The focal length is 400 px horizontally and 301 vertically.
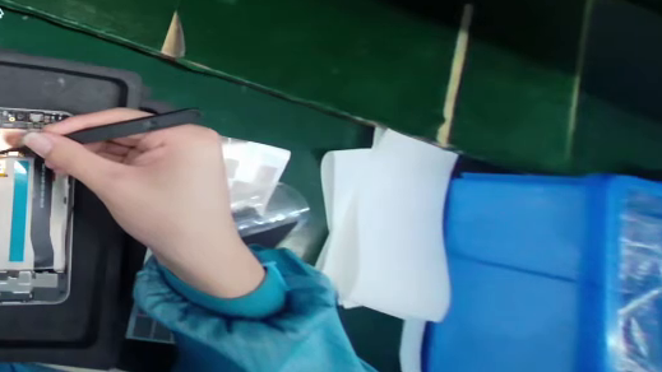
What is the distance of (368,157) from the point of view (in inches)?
20.70

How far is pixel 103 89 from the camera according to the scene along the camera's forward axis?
27.5cm

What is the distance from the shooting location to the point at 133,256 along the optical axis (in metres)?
0.299

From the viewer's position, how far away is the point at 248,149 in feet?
1.385

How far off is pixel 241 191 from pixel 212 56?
6.13 inches

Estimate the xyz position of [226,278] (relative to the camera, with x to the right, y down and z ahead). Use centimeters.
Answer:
(-3.4, 6.4, 24.7)

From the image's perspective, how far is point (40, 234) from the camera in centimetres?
25.1

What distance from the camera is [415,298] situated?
58.8 centimetres

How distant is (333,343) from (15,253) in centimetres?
16.9

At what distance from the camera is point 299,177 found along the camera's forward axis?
497 mm

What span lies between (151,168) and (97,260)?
113 millimetres

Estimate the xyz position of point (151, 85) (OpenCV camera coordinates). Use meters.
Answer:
(-0.096, -0.099, 0.362)

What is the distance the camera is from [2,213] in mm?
228

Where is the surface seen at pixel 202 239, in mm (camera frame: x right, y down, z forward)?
(-42, 40, 239)

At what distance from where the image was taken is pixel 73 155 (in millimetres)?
212
